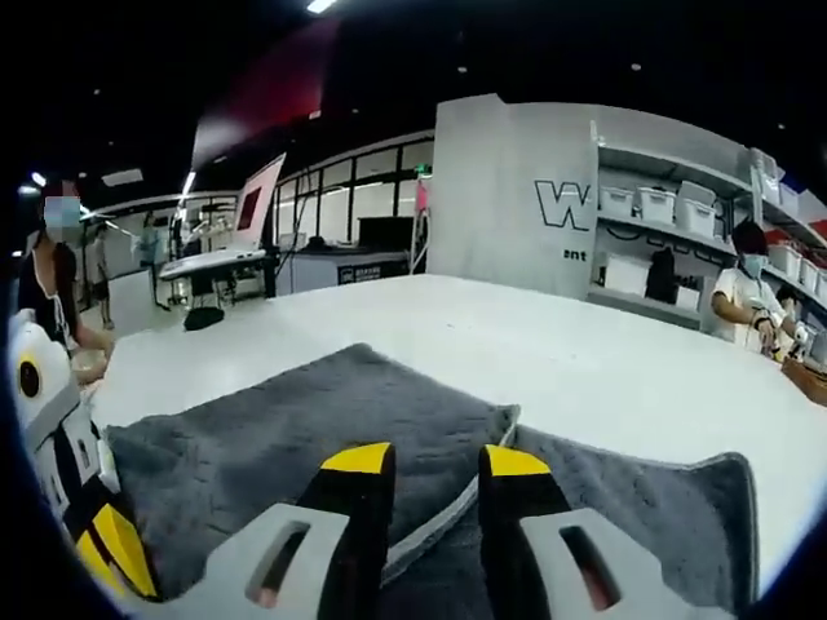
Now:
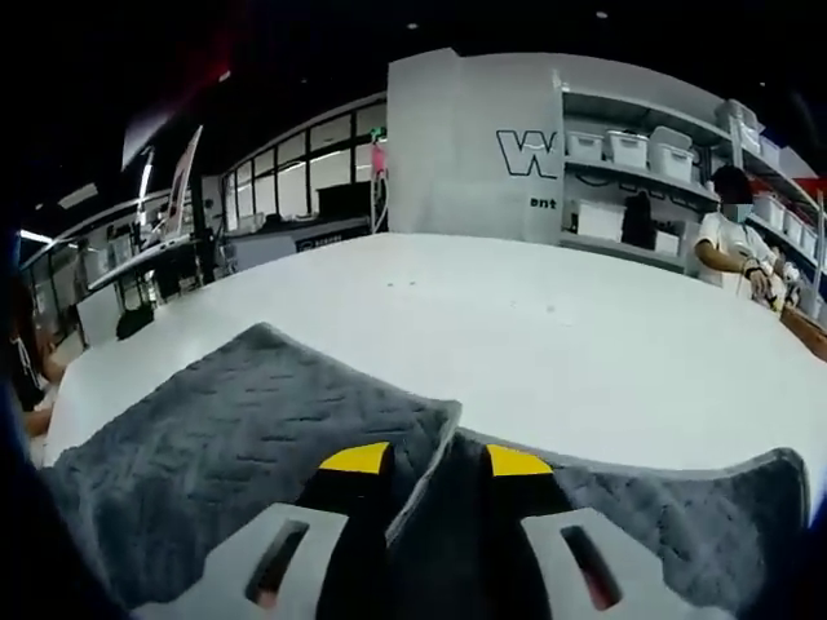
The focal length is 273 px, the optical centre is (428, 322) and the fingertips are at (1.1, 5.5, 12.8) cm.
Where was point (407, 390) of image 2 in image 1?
[479, 399]
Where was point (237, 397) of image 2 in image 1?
[355, 394]
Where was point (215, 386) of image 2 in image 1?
[330, 386]
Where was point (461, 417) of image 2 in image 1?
[516, 415]
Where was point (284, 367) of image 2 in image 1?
[390, 379]
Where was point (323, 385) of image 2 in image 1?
[423, 392]
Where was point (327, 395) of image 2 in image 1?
[427, 398]
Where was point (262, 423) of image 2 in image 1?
[376, 418]
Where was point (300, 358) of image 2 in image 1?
[402, 373]
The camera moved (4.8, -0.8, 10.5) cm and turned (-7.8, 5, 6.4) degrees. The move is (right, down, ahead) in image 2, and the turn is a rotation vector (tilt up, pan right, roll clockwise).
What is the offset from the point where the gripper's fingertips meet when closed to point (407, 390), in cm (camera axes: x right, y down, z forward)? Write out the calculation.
Same point in image 1: (479, 399)
Lens distortion: small
Without the rotation = (479, 399) rotated by (7.8, -5, -6.4) degrees = (460, 355)
Shift in x = 460 - 407 = 53 px
Pixels from centre = 460 - 428 = 32 px
Depth = (focal length × move right - pixels from centre × move ahead) / shift = (273 × 4.8 - 32 × 10.5) / 53 = (1310.4 - 336) / 53 = 974.4 / 53 = 18.4 cm
Right of the camera = (x - centre x) × depth / focal length = (407 - 428) × 18.4 / 273 = -1.4 cm
Down from the camera = (y - centre y) × depth / focal length = (390 - 322) × 18.4 / 273 = 4.6 cm
Offset = (right, down, depth) - fingertips = (-1.4, 4.6, 18.4) - (1.1, 5.5, 12.8) = (-2.5, -0.9, 5.6) cm
Between the fingers? no
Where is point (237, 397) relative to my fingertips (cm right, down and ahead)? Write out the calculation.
Same point in image 1: (355, 394)
Lens distortion: too large to triangulate
Depth by eye ≈ 15.0 cm
Right of the camera ≈ -13.3 cm
Down from the camera ≈ 5.2 cm
Offset = (right, down, depth) - fingertips = (-13.3, 5.2, 15.0) - (1.1, 5.5, 12.8) = (-14.4, -0.3, 2.2) cm
Between the fingers? no
